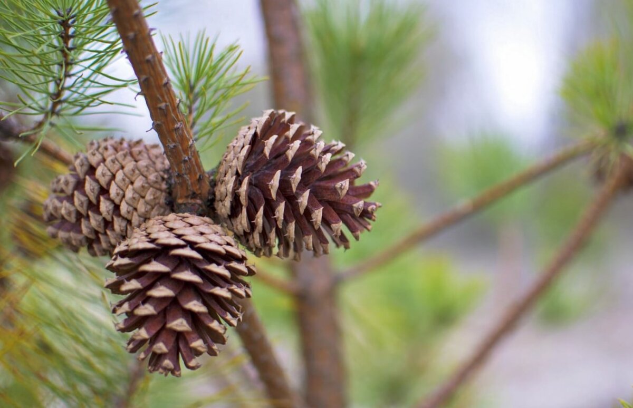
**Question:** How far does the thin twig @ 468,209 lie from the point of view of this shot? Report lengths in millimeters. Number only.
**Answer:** 465

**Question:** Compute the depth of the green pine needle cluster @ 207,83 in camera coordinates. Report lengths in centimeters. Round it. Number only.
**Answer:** 31

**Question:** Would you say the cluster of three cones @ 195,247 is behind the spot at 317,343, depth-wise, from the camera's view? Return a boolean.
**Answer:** false

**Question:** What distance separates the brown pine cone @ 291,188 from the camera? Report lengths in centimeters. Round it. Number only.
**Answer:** 28

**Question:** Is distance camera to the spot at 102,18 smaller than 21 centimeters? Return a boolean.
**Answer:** false

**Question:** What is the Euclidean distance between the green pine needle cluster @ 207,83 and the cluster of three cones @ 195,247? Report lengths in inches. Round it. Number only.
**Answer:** 3

